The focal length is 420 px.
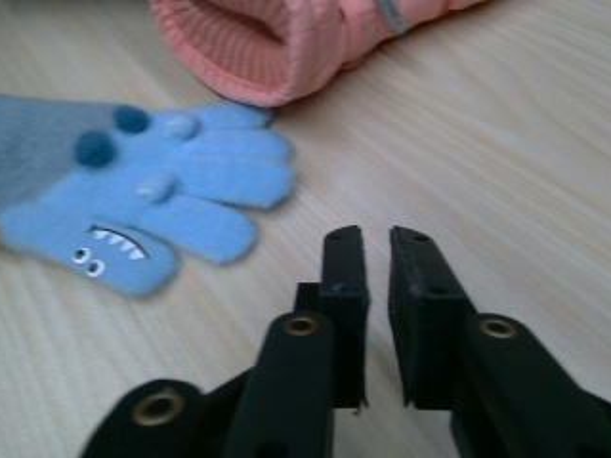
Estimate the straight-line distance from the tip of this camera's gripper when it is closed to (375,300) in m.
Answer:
0.02

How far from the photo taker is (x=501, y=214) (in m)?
0.14

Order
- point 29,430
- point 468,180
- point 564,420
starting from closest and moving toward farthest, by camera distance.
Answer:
point 564,420, point 29,430, point 468,180

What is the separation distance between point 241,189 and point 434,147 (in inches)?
2.97

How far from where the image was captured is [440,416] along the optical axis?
11.0cm

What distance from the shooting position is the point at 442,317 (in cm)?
6.8

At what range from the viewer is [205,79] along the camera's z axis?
176 millimetres

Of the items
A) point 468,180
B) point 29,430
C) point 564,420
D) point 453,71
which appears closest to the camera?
point 564,420

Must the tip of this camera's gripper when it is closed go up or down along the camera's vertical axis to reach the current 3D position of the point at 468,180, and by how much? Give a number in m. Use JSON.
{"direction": "up", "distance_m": 0.024}

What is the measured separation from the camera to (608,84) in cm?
16.8

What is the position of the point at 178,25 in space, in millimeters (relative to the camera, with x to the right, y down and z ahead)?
(-54, -87, 181)

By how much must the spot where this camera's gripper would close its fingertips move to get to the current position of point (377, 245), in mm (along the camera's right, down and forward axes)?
(8, -1, 27)

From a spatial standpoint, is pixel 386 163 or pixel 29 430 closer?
pixel 29 430

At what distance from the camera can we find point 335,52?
0.504ft

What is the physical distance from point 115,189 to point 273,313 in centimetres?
7.2

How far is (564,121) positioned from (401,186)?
7.5cm

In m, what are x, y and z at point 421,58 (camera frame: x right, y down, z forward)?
(0.053, -0.078, 0.185)

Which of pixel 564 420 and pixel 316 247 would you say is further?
pixel 316 247

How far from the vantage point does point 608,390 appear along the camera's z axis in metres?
0.11

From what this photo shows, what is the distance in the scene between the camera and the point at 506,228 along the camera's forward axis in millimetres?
138

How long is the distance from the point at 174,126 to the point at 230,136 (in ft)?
0.07

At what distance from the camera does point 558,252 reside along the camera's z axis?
0.433ft

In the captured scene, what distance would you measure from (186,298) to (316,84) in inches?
3.47

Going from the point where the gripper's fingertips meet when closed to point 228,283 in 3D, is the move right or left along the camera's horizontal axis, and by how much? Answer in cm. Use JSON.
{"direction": "left", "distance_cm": 4.1}

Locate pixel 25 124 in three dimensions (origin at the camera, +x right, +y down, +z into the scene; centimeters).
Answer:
(-10.4, -3.9, 16.2)

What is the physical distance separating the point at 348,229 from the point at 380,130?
82mm

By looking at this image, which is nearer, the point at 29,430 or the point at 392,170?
the point at 29,430
